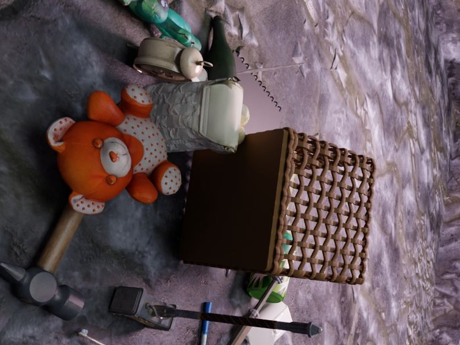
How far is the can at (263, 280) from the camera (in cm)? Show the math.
Edges: (290, 230), (266, 302)
Actual size across the line of sight ≈ 16.5 cm
Size in the image = √((290 - 266)² + (302 - 230)²) = 76 px
Focal length ≈ 530 px
Depth = focal length × actual size / size in the image = 530 × 16.5 / 76 = 115.1 cm
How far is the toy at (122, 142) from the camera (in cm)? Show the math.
Edges: (102, 91), (142, 202)
Actual size across the line of sight ≈ 15.7 cm
Size in the image = √((142 - 102)² + (202 - 91)²) = 118 px
Depth = focal length × actual size / size in the image = 530 × 15.7 / 118 = 70.5 cm
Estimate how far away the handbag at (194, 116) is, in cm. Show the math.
Edges: (150, 114), (243, 114)
Actual size across the line of sight ≈ 14.6 cm
Size in the image = 243 - 150 = 93 px
Depth = focal length × actual size / size in the image = 530 × 14.6 / 93 = 83.2 cm
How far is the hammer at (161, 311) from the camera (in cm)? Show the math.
Edges: (114, 291), (321, 332)
Actual size across the line of sight ≈ 30.2 cm
Size in the image = √((321 - 114)² + (332 - 291)²) = 211 px
Depth = focal length × actual size / size in the image = 530 × 30.2 / 211 = 75.9 cm
